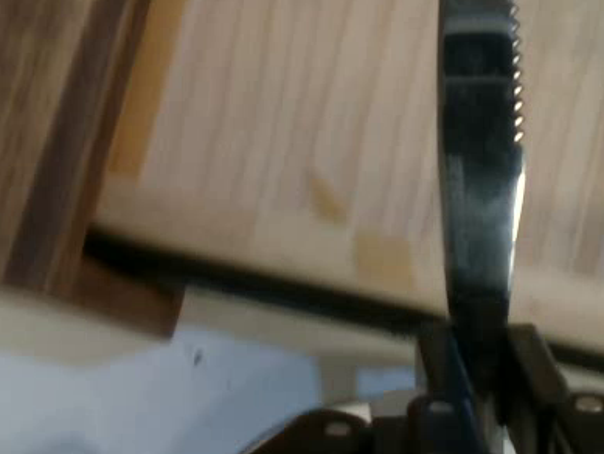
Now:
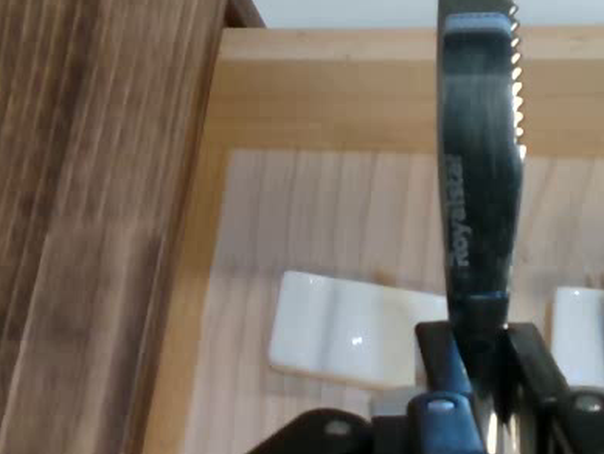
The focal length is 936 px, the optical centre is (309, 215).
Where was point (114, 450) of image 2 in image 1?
out of view
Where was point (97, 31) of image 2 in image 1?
out of view
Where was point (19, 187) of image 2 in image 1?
out of view
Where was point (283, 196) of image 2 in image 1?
out of view
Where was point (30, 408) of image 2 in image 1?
out of view
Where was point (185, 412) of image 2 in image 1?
out of view
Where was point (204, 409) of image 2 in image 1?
out of view
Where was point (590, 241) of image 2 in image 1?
out of view
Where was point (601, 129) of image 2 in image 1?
out of view
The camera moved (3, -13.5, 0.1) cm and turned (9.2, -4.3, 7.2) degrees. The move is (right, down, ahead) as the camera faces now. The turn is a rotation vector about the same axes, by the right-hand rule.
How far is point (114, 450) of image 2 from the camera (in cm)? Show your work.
In image 1: out of view, so can't triangulate
Depth by eye ≈ 32.5 cm
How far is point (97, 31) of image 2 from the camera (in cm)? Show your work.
In image 1: out of view, so can't triangulate
Depth by eye ≈ 38.9 cm
